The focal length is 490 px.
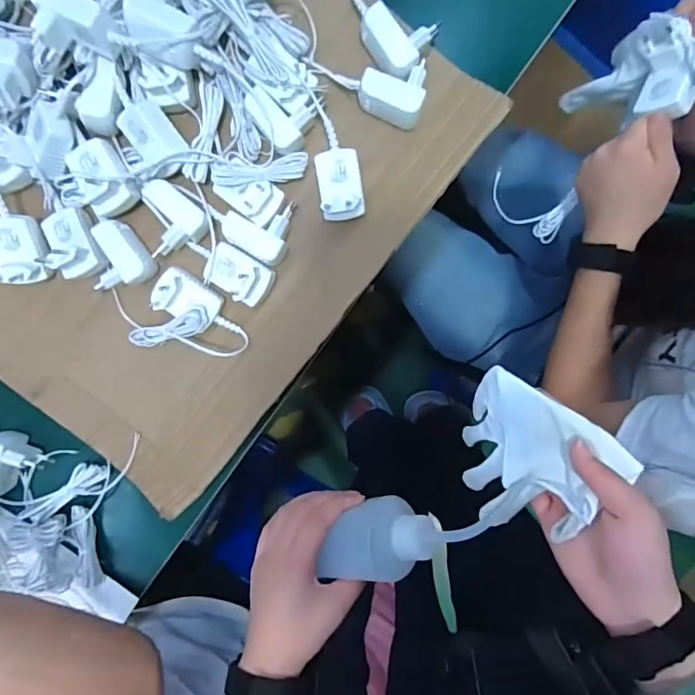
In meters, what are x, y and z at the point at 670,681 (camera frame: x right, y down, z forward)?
(0.194, 0.200, 0.290)

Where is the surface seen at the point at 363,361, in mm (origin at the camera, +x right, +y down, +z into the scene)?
(40, 36, 1229)

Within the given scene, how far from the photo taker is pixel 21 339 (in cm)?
49.8

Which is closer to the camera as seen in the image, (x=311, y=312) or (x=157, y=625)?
(x=311, y=312)

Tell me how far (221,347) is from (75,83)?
25.7cm

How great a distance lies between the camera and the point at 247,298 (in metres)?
0.464

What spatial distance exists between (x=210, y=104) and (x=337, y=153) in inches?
4.81

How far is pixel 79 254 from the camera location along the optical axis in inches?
17.91

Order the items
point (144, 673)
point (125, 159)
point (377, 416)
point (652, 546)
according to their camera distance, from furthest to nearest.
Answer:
point (377, 416), point (125, 159), point (144, 673), point (652, 546)

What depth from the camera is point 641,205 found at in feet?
1.346

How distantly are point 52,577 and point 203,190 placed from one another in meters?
0.412

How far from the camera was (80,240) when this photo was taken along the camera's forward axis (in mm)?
468

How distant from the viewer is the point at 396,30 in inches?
16.68

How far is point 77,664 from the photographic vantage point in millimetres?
383

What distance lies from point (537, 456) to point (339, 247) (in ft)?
0.858

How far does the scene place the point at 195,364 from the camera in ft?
1.682

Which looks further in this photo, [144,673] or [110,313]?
[110,313]

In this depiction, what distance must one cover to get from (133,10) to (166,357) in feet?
0.998

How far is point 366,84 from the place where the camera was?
435 mm

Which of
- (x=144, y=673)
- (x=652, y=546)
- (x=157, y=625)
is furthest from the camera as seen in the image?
(x=157, y=625)

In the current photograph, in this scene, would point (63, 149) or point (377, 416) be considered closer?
point (63, 149)

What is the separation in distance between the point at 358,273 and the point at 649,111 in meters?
0.280

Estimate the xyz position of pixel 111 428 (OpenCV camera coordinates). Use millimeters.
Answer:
(-235, 81, 501)
